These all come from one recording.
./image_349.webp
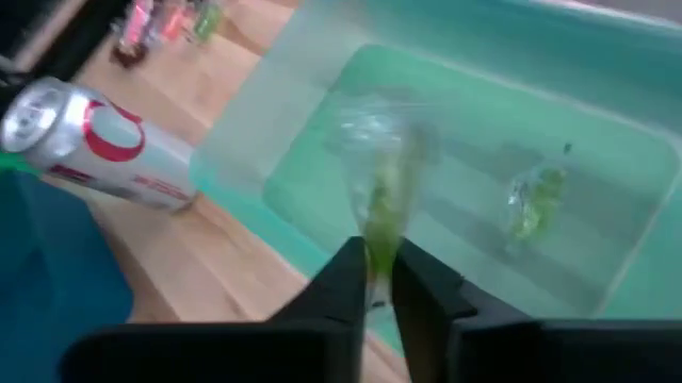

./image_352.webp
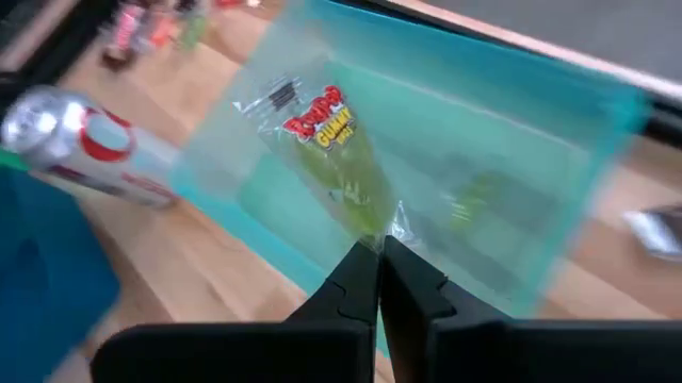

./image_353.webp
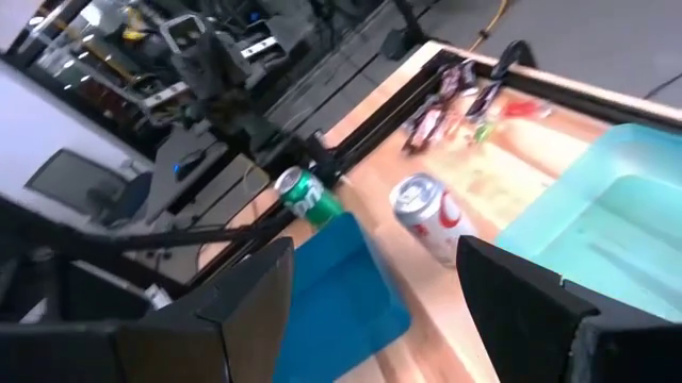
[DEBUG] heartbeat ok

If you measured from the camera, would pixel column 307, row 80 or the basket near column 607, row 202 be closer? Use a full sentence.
Between pixel column 307, row 80 and the basket near column 607, row 202, the one more in the foreground is the basket near column 607, row 202.

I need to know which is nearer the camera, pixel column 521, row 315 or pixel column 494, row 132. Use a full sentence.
Looking at pixel column 521, row 315 and pixel column 494, row 132, what sits nearer the lens is pixel column 521, row 315.

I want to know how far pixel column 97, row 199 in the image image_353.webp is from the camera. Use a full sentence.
Pixel column 97, row 199 in the image image_353.webp sits 320.0 centimeters from the camera.

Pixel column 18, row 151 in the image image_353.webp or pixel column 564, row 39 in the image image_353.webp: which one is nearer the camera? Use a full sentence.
Comparing pixel column 18, row 151 in the image image_353.webp and pixel column 564, row 39 in the image image_353.webp, the smaller distance from the camera belongs to pixel column 564, row 39 in the image image_353.webp.

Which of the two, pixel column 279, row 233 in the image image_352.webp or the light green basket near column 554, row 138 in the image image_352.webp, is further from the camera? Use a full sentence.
Of pixel column 279, row 233 in the image image_352.webp and the light green basket near column 554, row 138 in the image image_352.webp, the more distant from the viewpoint is pixel column 279, row 233 in the image image_352.webp.

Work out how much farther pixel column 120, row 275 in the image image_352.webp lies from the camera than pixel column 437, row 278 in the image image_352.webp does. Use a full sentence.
Along the optical axis, pixel column 120, row 275 in the image image_352.webp lies beyond pixel column 437, row 278 in the image image_352.webp by 25.7 centimeters.

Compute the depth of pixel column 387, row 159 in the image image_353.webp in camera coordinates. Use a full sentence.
The distance from the camera to pixel column 387, row 159 in the image image_353.webp is 64.5 centimeters.

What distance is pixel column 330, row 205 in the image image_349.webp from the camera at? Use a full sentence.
The estimated depth of pixel column 330, row 205 in the image image_349.webp from the camera is 25.6 centimeters.

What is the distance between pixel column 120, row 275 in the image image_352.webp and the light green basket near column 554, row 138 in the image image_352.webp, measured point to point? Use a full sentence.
The segment joining pixel column 120, row 275 in the image image_352.webp and the light green basket near column 554, row 138 in the image image_352.webp has a length of 39.3 centimeters.

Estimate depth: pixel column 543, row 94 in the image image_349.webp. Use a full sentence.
Relative to the camera, pixel column 543, row 94 in the image image_349.webp sits at a depth of 22.1 centimeters.

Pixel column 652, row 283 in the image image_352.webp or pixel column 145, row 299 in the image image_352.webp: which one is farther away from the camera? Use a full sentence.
As for pixel column 652, row 283 in the image image_352.webp and pixel column 145, row 299 in the image image_352.webp, the farther away is pixel column 145, row 299 in the image image_352.webp.

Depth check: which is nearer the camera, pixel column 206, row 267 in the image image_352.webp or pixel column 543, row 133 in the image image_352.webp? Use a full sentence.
Of pixel column 206, row 267 in the image image_352.webp and pixel column 543, row 133 in the image image_352.webp, the one in front from the camera's view is pixel column 543, row 133 in the image image_352.webp.

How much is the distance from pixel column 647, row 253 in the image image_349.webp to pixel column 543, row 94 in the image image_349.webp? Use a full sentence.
Between pixel column 647, row 253 in the image image_349.webp and pixel column 543, row 94 in the image image_349.webp, the distance is 10.9 centimeters.

